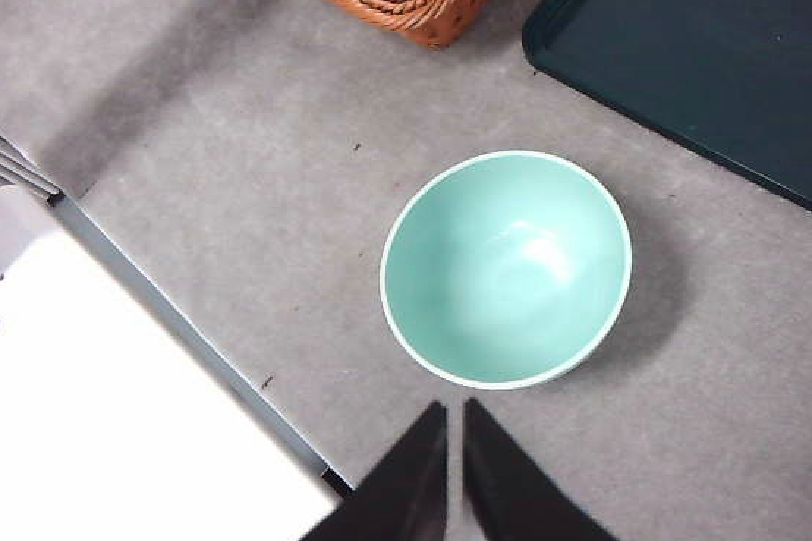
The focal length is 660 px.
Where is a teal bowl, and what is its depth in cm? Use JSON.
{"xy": [506, 270], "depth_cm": 36.3}
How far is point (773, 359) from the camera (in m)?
0.31
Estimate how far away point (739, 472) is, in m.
0.30
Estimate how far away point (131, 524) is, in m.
0.37
